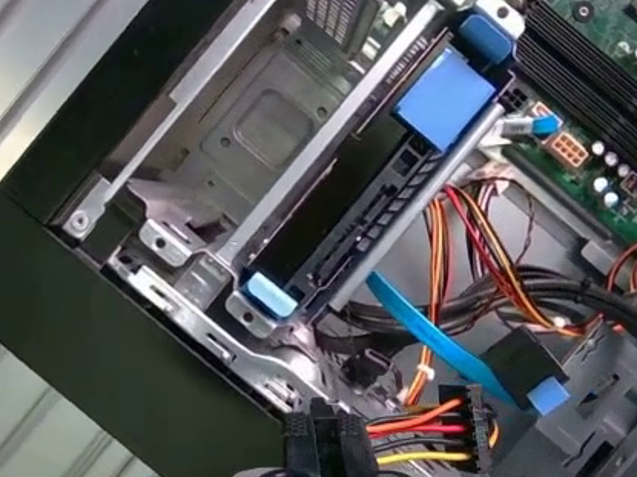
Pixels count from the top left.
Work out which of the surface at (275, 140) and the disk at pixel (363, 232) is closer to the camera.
disk at pixel (363, 232)

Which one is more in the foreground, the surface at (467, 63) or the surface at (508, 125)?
surface at (467, 63)

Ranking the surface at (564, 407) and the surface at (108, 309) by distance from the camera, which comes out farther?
surface at (564, 407)

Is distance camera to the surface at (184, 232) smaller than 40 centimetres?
Yep.

